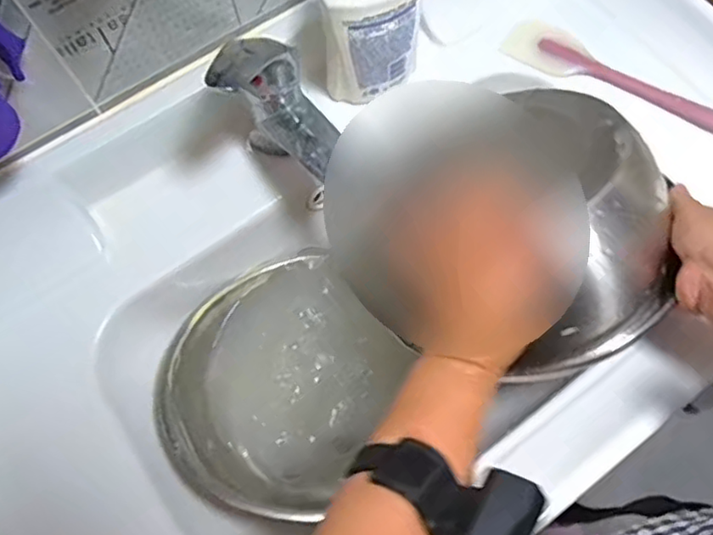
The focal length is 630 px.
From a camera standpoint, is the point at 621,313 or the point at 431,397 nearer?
the point at 431,397

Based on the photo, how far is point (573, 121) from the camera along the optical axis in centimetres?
49.8

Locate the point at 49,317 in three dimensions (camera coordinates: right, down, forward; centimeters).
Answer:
(-26.2, 4.3, 55.2)

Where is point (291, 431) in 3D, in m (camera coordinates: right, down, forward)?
(-0.058, 0.148, 0.571)

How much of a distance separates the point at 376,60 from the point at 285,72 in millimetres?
96

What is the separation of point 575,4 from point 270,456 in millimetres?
546

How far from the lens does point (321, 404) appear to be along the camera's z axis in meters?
0.578

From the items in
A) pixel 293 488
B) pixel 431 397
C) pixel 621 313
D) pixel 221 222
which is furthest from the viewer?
pixel 221 222

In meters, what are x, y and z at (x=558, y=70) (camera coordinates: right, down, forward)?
(0.199, -0.194, 0.610)

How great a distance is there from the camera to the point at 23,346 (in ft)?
1.769

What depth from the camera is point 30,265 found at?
55.1 centimetres

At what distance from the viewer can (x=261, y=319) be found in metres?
0.604

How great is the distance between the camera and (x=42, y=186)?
55.4 cm

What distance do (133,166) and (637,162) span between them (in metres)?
0.432

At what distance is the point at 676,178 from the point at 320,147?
1.192ft

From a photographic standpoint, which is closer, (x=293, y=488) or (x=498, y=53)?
(x=293, y=488)

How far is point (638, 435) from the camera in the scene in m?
0.457

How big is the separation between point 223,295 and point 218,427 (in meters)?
0.123

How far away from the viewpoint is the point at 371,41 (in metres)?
0.530

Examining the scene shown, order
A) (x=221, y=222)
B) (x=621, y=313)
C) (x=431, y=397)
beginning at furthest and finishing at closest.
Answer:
(x=221, y=222), (x=621, y=313), (x=431, y=397)

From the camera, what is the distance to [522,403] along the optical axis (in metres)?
0.513

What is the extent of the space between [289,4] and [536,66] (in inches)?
9.69

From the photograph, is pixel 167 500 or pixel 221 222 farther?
pixel 221 222
